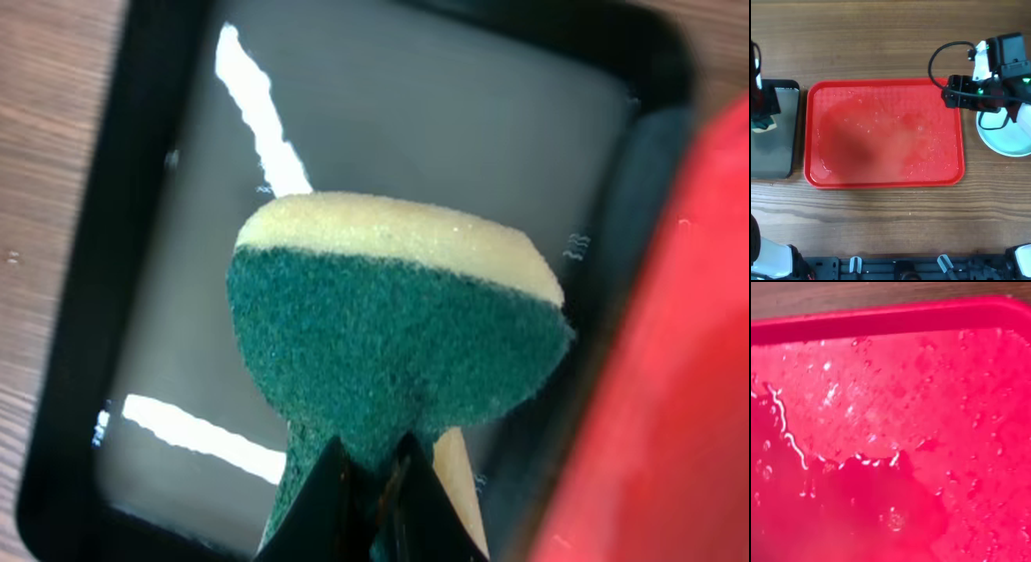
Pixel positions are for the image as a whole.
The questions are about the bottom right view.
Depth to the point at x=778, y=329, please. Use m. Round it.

Close to 0.29 meters.

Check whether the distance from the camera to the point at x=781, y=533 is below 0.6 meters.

yes

